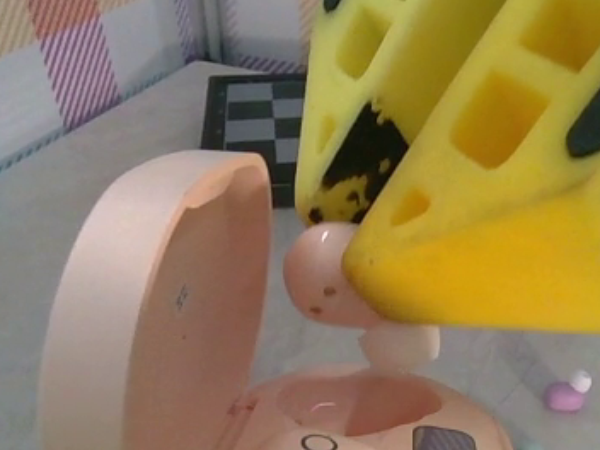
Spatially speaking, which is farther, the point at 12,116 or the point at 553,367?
the point at 12,116

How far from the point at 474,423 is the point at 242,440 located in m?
0.031

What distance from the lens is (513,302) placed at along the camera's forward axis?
80 millimetres

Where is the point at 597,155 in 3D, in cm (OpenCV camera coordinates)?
(2.7, -0.6, 6.0)

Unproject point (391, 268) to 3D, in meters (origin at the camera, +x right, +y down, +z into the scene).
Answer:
(0.011, 0.005, 0.081)

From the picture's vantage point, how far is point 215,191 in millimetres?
74

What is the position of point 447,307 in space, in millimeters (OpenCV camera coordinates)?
(19, 11, 85)

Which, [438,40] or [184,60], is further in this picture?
[184,60]

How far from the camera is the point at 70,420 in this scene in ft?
0.179

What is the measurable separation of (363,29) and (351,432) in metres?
0.061

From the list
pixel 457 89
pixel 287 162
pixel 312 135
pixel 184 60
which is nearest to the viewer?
pixel 457 89

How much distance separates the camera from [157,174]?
0.067m

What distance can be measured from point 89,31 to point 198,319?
0.698 metres

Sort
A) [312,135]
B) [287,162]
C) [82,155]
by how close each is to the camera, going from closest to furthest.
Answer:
[312,135]
[287,162]
[82,155]

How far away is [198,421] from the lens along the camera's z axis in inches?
2.99

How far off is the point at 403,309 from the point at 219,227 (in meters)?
0.027

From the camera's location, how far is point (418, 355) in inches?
3.85

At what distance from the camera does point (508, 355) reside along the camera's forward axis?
392 mm

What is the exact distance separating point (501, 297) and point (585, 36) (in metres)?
0.031

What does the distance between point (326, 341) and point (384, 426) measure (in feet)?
1.035

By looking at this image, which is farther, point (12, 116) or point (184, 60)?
point (184, 60)

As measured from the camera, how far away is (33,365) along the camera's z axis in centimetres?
40.3

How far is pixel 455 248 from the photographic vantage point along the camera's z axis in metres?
0.074
